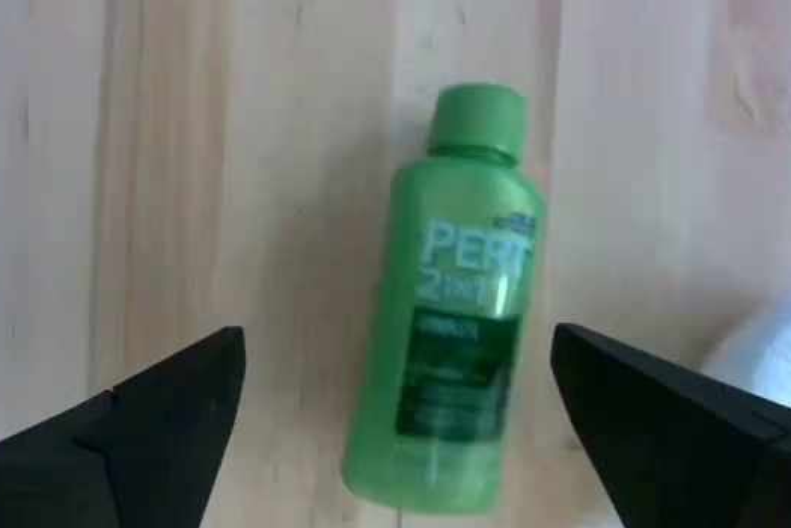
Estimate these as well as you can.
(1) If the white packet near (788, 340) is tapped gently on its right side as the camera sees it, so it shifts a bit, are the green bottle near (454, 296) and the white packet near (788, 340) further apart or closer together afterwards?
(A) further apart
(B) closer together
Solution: (B)
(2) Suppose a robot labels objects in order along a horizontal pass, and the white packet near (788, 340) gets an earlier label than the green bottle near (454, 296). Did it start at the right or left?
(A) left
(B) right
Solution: (B)
